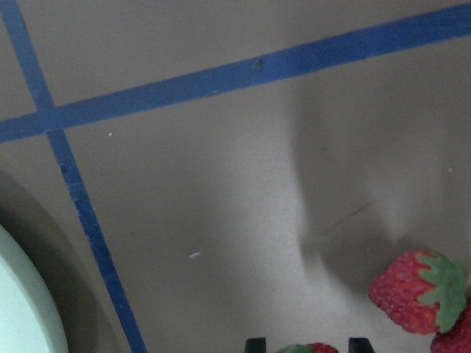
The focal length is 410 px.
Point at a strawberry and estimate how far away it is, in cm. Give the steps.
Position in the image: (420, 291)
Edge pixels: (393, 261), (456, 320)
Span in pixels = √((456 − 393)² + (320 − 261)²) = 86 px
Real span ≈ 3.1 cm
Depth = focal length × real span / span in pixels = 410 × 3.1 / 86 = 14.8 cm
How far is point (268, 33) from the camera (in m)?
0.151
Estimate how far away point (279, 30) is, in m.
0.150
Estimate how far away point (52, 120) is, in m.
0.184
